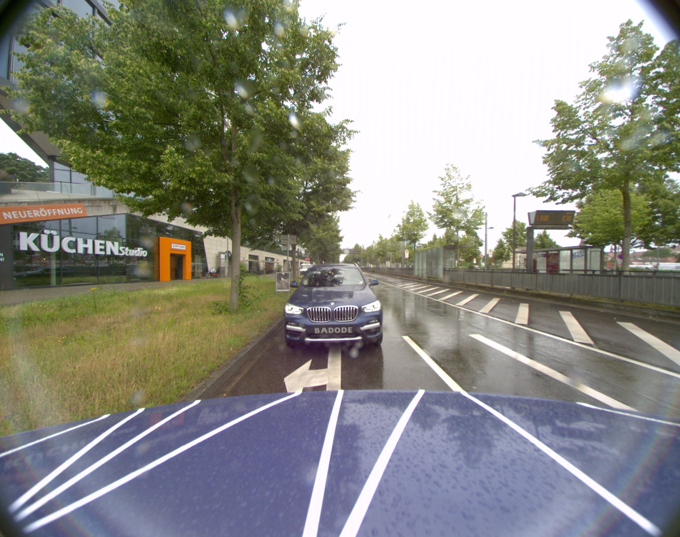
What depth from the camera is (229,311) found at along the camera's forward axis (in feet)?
22.2

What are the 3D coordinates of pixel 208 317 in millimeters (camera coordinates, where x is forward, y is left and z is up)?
(6584, 3651, -1288)

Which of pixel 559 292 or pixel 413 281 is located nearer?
pixel 559 292

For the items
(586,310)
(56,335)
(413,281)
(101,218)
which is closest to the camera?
(56,335)

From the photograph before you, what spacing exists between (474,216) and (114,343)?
18.0m

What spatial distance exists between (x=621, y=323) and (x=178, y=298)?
1470cm

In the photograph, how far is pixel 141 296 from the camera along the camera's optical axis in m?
11.2

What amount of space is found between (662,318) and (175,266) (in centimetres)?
3111

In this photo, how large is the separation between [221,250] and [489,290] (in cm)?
3155

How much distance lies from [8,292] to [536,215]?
991 inches

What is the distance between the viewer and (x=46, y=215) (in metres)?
13.4

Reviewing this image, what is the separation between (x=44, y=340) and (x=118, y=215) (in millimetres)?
17528

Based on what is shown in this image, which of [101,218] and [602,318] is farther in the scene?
[101,218]

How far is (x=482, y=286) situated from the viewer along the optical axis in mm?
13675

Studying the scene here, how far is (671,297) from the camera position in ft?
19.1

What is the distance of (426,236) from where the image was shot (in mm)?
26794

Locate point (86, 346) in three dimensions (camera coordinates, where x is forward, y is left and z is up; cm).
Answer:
(420, 448, -133)

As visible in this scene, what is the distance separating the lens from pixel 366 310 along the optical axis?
4.11 meters

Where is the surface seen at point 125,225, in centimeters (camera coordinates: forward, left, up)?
(1796, 1624, 346)

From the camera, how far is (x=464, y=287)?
49.5ft

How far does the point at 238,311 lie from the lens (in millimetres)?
7072

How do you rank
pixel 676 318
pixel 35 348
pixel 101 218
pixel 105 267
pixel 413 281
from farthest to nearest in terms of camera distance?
1. pixel 105 267
2. pixel 413 281
3. pixel 101 218
4. pixel 676 318
5. pixel 35 348

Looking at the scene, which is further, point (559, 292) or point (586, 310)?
point (559, 292)
